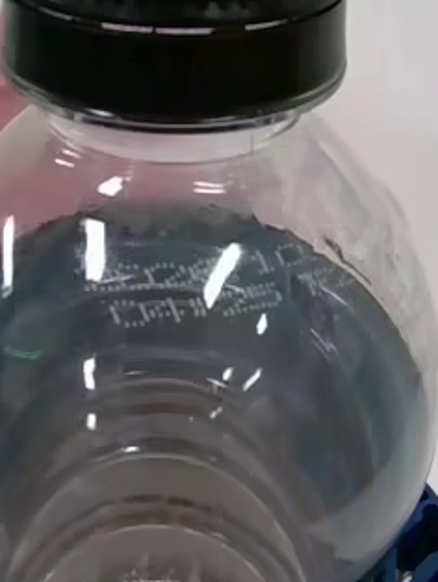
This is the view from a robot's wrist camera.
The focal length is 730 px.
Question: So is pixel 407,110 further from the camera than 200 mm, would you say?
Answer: yes

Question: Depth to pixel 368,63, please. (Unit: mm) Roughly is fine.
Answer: 386 mm

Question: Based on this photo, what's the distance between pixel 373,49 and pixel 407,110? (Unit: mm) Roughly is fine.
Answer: 38 mm

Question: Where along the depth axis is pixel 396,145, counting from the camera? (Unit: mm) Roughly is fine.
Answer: 406 mm

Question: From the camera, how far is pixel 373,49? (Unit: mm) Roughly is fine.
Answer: 382 mm

